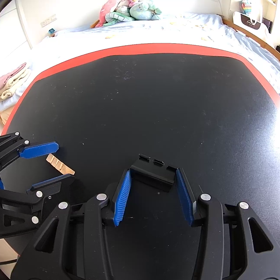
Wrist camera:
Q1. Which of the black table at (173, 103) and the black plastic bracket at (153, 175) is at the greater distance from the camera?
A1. black table

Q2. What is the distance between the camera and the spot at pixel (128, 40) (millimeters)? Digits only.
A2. 488

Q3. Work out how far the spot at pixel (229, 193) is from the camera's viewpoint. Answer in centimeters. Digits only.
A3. 10.6

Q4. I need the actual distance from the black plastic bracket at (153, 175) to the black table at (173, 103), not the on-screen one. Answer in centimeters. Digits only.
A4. 10.6

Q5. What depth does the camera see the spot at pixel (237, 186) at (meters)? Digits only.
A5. 0.108

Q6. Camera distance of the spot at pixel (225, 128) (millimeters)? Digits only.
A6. 143

